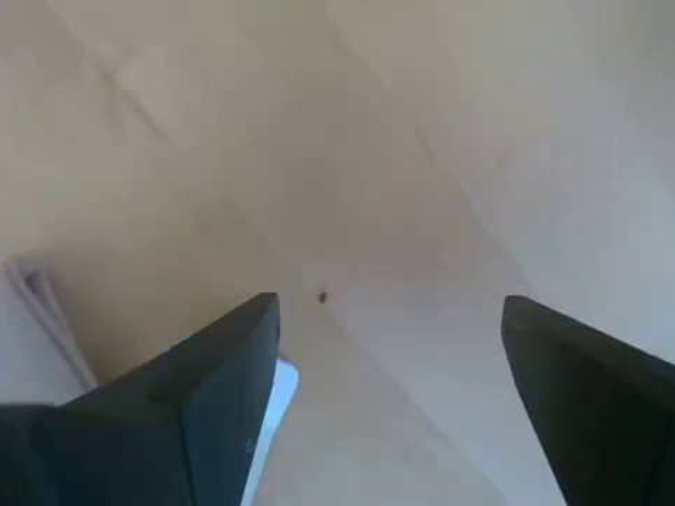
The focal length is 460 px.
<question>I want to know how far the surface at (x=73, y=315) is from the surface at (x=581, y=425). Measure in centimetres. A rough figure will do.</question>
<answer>My estimate is 11 cm.</answer>
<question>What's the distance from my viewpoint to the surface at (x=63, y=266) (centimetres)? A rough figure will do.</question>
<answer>11 cm.</answer>
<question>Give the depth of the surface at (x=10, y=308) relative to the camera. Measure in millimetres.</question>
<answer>Maybe 111 mm.</answer>
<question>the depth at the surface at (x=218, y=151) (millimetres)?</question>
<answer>Looks like 112 mm.</answer>
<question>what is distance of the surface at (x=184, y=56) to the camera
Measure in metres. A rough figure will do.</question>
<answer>Maybe 0.11 m.</answer>
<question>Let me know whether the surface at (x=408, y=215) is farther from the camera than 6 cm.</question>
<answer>Yes.</answer>
